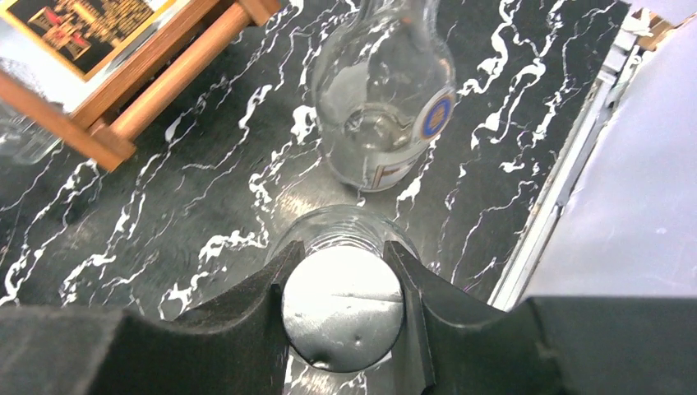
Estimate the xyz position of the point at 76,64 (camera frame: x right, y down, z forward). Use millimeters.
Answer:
(-149, -75, 192)

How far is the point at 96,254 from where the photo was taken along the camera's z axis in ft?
1.082

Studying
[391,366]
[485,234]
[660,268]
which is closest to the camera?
[660,268]

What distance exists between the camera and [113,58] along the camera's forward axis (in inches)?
7.89

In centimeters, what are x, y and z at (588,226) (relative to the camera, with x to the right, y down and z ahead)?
(21.7, 2.3, 32.1)

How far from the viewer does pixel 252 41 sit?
1.213 ft

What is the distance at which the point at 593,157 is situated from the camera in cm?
38.6

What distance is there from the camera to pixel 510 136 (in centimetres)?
35.4

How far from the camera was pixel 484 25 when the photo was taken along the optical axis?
37.6 centimetres

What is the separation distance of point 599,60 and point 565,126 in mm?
86

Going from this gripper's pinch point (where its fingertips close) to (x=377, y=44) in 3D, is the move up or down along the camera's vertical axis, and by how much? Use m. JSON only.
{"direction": "up", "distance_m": 0.095}

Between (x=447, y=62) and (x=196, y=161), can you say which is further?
(x=196, y=161)

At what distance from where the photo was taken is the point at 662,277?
0.693ft

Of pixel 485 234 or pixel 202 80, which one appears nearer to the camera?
pixel 485 234

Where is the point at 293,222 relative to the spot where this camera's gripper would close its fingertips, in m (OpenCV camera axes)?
(-0.050, 0.001, 0.185)

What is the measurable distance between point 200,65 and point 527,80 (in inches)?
12.58

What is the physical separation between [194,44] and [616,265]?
31.5 centimetres

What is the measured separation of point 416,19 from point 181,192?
277mm

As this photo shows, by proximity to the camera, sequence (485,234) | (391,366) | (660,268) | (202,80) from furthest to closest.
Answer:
1. (202,80)
2. (485,234)
3. (391,366)
4. (660,268)

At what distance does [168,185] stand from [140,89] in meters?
0.158

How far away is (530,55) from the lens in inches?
14.58

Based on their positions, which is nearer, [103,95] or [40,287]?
[103,95]

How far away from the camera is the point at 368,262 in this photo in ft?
0.315

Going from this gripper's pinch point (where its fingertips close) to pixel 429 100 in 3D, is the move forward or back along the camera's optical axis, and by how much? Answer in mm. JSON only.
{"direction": "forward", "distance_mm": 43}

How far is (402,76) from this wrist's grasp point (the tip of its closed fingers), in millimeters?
94

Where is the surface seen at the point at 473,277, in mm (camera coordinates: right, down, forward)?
(116, 71, 330)

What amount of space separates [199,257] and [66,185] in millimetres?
151
